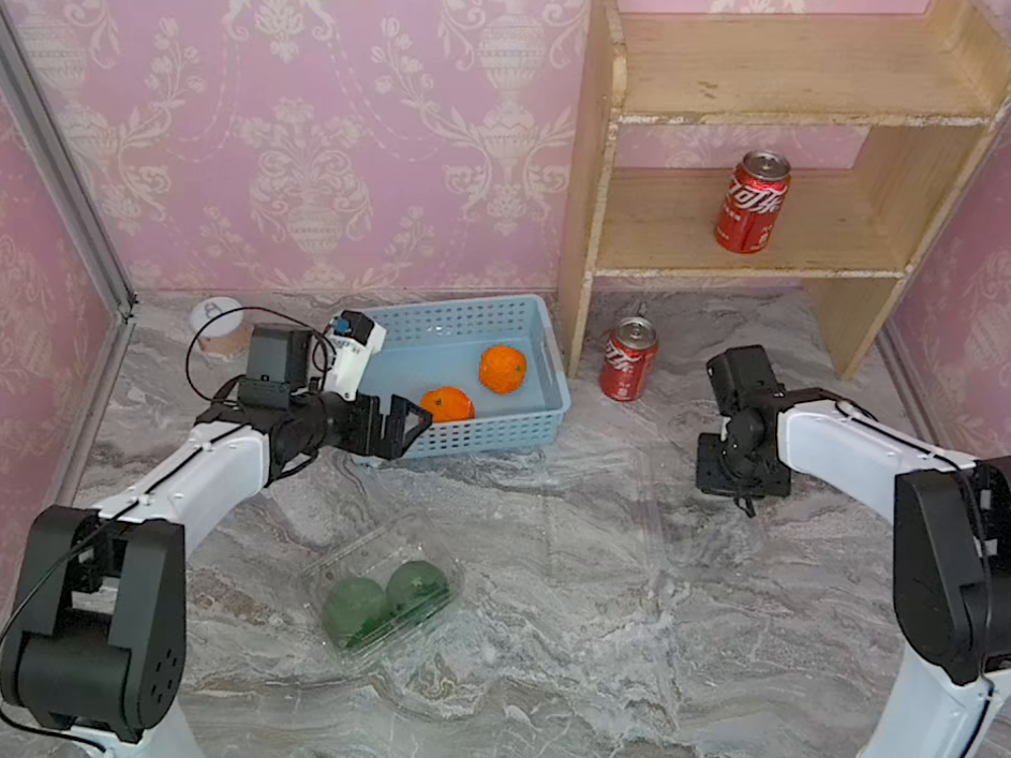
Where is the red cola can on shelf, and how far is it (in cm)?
(746, 224), 95.0 cm
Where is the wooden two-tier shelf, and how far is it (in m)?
(858, 236), 0.998 m
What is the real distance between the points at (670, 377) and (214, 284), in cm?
71.1
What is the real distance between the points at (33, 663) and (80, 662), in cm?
2.9
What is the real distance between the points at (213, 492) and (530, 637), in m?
0.453
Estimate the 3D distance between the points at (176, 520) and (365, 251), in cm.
73.1
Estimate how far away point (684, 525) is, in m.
0.986
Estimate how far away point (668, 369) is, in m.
1.138
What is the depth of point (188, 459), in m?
0.608
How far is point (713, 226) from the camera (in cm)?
99.1
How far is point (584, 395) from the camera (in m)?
1.112
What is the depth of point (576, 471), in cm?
103.3
